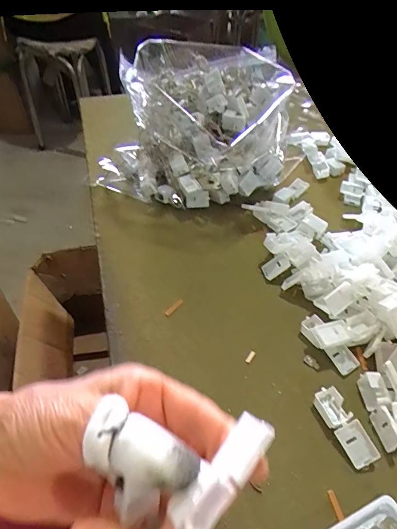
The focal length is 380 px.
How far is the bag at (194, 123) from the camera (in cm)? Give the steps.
Edges: (98, 159), (294, 159)
True size ≈ 24.9 cm
Size in pixels = 294 - 98 = 196 px
Distance = focal length * true size / size in pixels = 380 * 24.9 / 196 = 48.3 cm
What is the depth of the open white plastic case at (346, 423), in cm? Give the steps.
Edges: (320, 388), (370, 465)
True size ≈ 6.7 cm
Size in pixels = sqrt((370 - 320)^2 + (465 - 388)^2) = 92 px
Distance = focal length * true size / size in pixels = 380 * 6.7 / 92 = 27.7 cm
